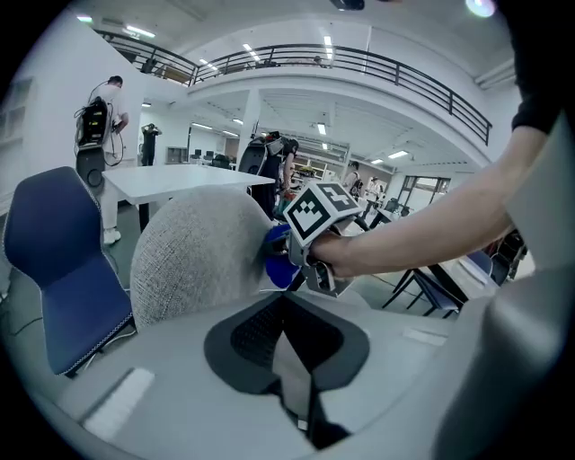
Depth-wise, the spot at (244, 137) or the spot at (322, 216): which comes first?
the spot at (322, 216)
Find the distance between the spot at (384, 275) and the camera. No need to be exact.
140 cm
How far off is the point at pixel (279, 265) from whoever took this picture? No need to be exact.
28 cm
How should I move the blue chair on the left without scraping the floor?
Grip it by the backrest and seat, then lift it clear of the floor before moving it.
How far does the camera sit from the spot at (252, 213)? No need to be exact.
23 cm
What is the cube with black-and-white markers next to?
It is next to the hand of the person reaching in from the right, by the grey rounded fabric object.
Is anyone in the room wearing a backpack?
Yes, the person standing on the left has a black pack on their back.
